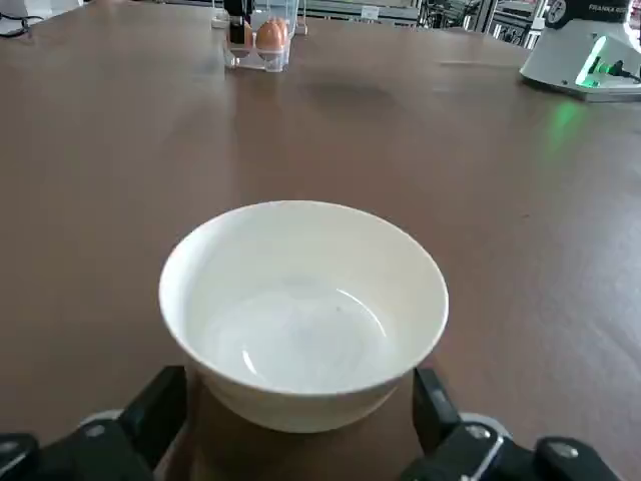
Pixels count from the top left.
distance camera to the point at (230,432) (cm) = 15
the point at (33,77) distance to camera (cm) = 49
depth of the white bowl seen at (302,311) (cm) = 19
Distance (the white bowl seen at (302,311), the point at (394,393)) (cm) = 6
real distance the point at (230,432) to the point at (518,209) (cm) = 28
the point at (129,121) to the point at (209,298) straight line (cm) = 31
the point at (33,77)–the point at (363,189) distance (cm) = 47
camera depth of the point at (209,298) (cm) = 18
